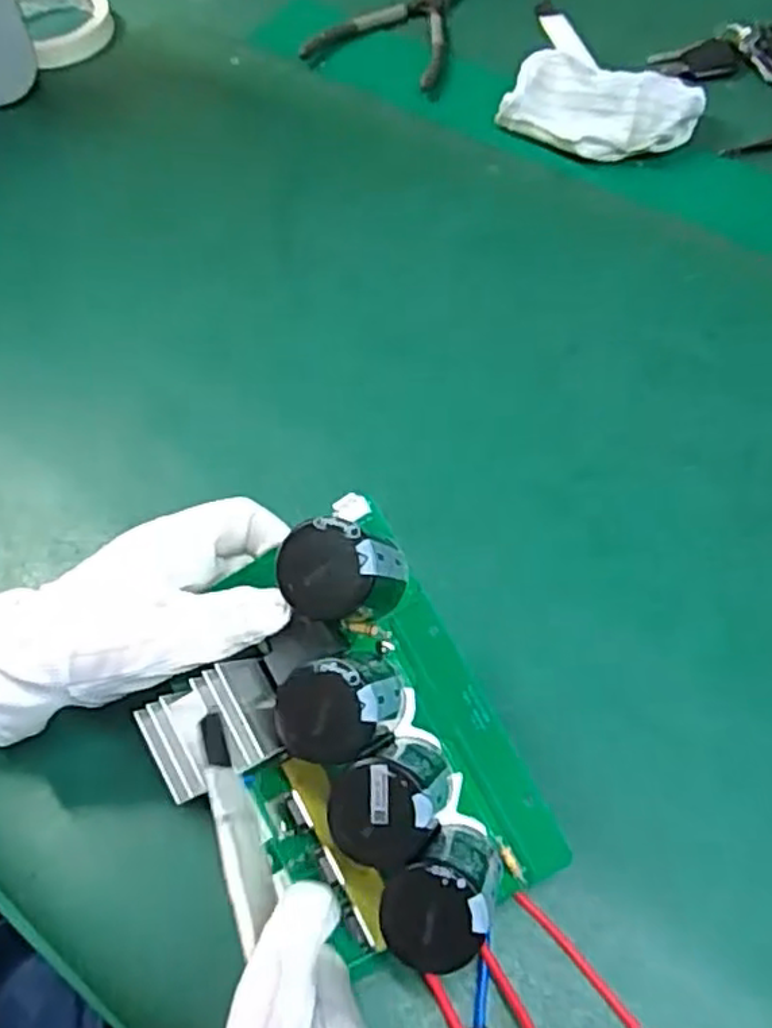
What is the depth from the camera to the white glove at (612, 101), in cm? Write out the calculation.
Edge pixels: (521, 63), (689, 140)
Actual size across the line of sight ~ 12.6 cm
Apparent size = sqrt((689 - 521)**2 + (140 - 63)**2) = 185 px
Focal length ~ 820 px
Depth = focal length * actual size / apparent size = 820 * 12.6 / 185 = 55.8 cm
